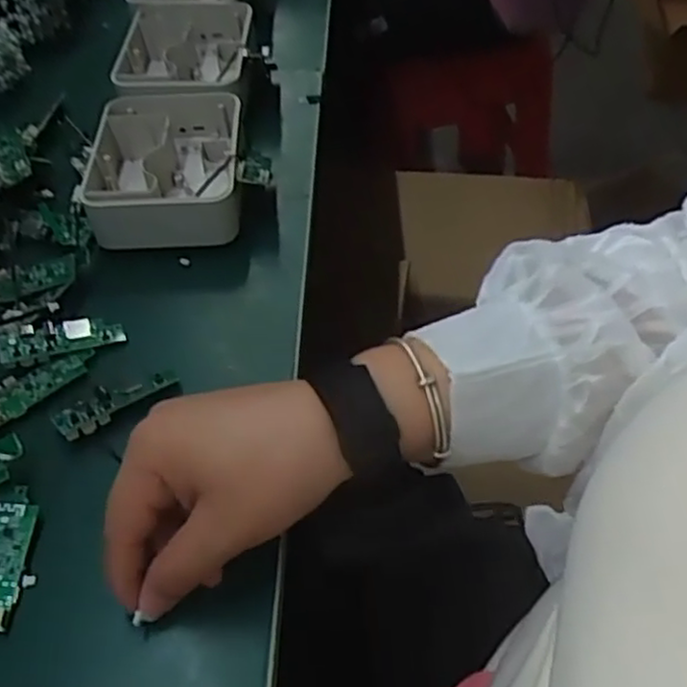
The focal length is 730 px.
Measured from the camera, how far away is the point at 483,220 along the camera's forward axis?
1.013m

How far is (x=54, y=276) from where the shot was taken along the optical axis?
465 millimetres

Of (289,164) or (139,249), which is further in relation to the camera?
(289,164)

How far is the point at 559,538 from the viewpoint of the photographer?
0.468 metres

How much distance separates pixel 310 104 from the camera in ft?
1.969

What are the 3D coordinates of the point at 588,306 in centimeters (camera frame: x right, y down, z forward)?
(11.1, -1.7, 33.1)

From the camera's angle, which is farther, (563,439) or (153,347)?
(153,347)

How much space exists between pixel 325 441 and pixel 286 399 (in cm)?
2.6

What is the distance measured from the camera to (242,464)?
0.984 ft

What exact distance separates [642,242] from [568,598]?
0.598 feet

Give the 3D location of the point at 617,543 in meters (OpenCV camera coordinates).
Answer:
(0.088, 0.064, 0.236)

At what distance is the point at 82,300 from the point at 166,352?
0.206ft

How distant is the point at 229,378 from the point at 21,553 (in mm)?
148

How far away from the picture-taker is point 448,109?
1398 mm

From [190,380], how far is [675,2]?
1809 millimetres

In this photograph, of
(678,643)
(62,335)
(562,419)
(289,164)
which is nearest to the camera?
(678,643)

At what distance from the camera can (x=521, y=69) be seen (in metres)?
1.230

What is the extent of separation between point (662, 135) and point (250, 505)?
162.4 cm

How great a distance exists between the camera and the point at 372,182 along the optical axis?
3.210 feet

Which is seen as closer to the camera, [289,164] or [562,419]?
[562,419]

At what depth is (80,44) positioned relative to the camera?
66.7 centimetres

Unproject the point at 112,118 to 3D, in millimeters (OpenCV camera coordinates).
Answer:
(-167, -163, 531)

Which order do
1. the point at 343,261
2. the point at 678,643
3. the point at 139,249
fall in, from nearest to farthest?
the point at 678,643
the point at 139,249
the point at 343,261
